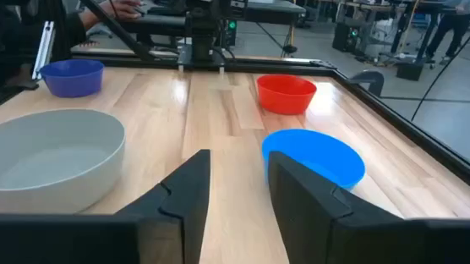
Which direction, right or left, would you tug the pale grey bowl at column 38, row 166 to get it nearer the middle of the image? right
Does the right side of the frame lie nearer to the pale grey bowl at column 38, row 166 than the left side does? no
